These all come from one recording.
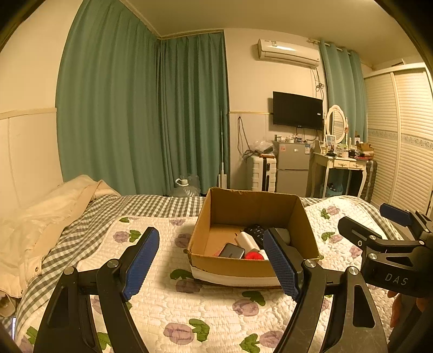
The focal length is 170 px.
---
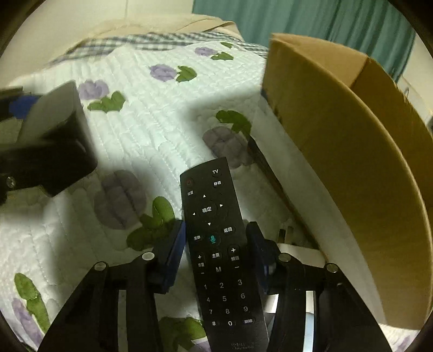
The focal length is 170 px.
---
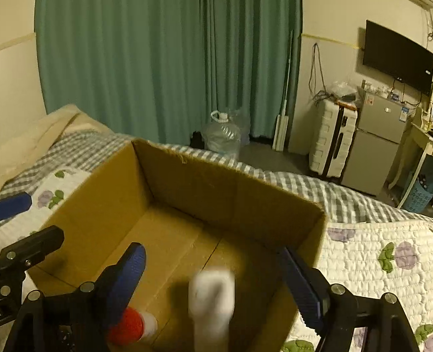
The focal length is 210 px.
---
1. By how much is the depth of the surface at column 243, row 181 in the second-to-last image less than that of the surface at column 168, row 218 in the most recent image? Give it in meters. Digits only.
0.15
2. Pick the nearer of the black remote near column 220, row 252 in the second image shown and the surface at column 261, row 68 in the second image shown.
black remote near column 220, row 252 in the second image shown
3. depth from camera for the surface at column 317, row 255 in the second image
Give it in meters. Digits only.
0.09
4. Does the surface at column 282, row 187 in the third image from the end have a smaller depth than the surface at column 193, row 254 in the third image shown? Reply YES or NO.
NO.
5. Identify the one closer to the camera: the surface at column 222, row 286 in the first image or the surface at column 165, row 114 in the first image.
surface at column 222, row 286 in the first image
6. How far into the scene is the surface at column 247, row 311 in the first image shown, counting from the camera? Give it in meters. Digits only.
0.23
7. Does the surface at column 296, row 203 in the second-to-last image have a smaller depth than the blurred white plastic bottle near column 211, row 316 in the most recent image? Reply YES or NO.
YES.
